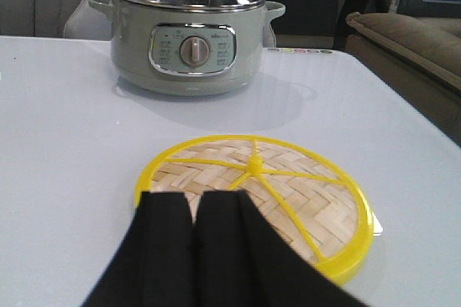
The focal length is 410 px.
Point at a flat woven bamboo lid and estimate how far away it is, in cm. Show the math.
Position in the image: (276, 187)
Edges: (158, 153), (373, 236)
Apparent size = sqrt((373 - 158)^2 + (236 - 153)^2) = 230 px
Physical size: about 22.0 cm
Distance = focal length * physical size / apparent size = 410 * 22.0 / 230 = 39.2 cm
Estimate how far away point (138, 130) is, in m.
0.533
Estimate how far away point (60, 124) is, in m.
0.537
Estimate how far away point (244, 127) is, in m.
0.559
